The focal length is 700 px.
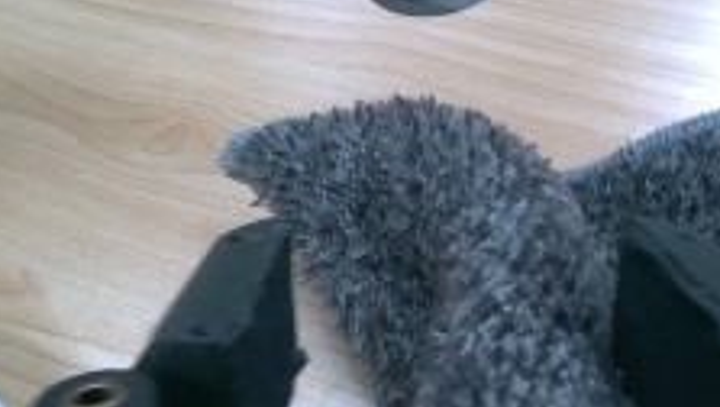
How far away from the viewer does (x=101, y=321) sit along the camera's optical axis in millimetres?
182

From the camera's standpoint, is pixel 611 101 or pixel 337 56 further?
pixel 337 56

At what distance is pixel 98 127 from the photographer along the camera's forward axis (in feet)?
0.76

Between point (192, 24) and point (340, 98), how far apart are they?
0.07 meters

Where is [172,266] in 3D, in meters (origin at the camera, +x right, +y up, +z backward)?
(-0.049, -0.017, -0.189)

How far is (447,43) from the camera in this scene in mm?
234

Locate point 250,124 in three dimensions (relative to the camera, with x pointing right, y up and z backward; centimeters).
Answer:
(-3.4, 2.4, -22.2)

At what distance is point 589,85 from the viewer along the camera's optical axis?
212 millimetres

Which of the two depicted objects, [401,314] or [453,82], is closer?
[401,314]

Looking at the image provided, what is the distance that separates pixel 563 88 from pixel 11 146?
6.91 inches

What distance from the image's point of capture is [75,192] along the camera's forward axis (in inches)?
8.40

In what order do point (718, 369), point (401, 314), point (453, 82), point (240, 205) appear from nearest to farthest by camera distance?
1. point (718, 369)
2. point (401, 314)
3. point (240, 205)
4. point (453, 82)

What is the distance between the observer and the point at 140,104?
0.24 metres

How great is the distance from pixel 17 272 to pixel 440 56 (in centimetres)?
14.2

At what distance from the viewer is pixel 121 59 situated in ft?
0.83

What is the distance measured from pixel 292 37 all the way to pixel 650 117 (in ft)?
0.40

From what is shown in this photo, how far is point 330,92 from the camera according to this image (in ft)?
0.74
